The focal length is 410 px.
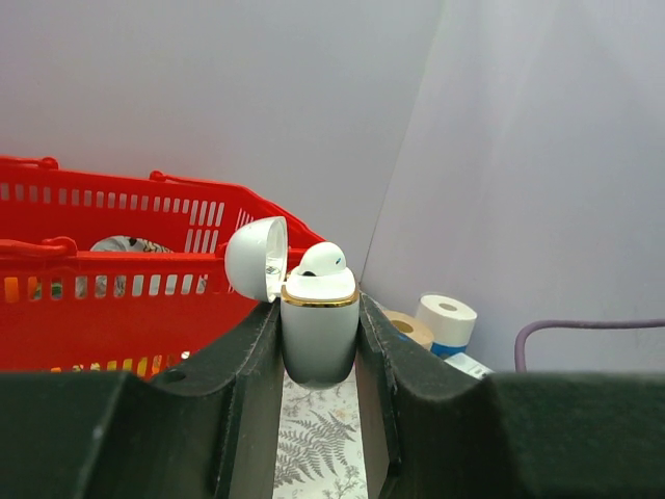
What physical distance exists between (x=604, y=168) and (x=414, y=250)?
1.369 ft

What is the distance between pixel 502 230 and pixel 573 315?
0.666 ft

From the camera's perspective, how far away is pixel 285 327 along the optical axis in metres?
0.114

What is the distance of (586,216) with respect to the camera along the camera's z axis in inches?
27.73

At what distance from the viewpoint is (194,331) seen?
1.450ft

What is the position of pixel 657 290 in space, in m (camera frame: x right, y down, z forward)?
(0.526, 0.059, 0.636)

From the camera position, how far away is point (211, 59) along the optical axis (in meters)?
0.651

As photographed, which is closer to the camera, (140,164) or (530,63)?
(140,164)

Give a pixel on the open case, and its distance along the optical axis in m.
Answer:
(317, 353), 0.111 m

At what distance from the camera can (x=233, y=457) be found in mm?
66

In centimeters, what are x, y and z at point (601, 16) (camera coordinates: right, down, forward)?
(46.6, -39.9, 67.8)

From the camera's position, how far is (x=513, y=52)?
78.6cm

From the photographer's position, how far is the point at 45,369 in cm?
37.3

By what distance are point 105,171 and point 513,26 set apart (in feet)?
2.590

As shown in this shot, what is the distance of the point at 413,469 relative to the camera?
61mm

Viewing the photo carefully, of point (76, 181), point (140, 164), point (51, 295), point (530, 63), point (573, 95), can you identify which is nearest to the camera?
point (51, 295)

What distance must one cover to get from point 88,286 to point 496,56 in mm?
834

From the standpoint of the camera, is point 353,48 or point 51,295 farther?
point 353,48
